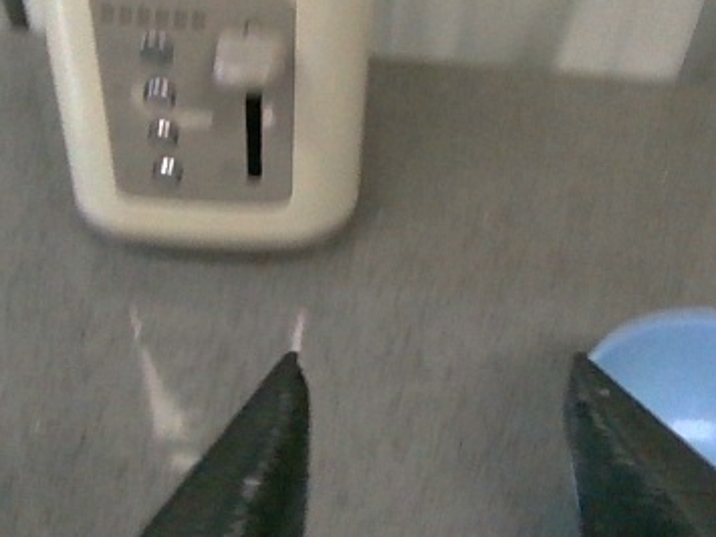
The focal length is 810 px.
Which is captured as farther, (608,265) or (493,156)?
(493,156)

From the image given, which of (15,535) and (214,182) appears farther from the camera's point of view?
(214,182)

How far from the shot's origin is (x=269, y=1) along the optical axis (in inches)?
12.68

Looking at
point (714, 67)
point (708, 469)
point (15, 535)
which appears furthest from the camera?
point (714, 67)

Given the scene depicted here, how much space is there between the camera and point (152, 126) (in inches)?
14.17

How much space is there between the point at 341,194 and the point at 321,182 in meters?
0.019

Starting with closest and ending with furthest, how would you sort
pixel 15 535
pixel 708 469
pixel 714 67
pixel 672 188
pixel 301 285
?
pixel 708 469
pixel 15 535
pixel 301 285
pixel 672 188
pixel 714 67

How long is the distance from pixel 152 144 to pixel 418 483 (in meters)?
0.188

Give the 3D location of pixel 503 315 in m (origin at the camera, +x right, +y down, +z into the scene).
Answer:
(0.073, 0.023, 0.409)

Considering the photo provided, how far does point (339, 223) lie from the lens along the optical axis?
16.40 inches

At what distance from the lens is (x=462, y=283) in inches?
16.84

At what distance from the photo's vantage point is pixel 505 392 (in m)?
0.370

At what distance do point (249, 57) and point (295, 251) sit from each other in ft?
0.457

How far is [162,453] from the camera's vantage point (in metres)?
0.336

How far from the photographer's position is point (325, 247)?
44.4 cm

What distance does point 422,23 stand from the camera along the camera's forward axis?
0.602 meters

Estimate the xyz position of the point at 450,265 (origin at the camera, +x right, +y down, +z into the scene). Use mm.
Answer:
(50, -2, 440)

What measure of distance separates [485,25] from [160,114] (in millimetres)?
339

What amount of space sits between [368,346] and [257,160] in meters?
0.103

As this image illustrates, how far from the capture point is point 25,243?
43.6cm

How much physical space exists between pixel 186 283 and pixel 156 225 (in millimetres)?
37

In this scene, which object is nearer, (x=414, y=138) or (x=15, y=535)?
(x=15, y=535)

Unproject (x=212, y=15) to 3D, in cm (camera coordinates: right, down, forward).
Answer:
(-6.0, -10.5, 32.6)
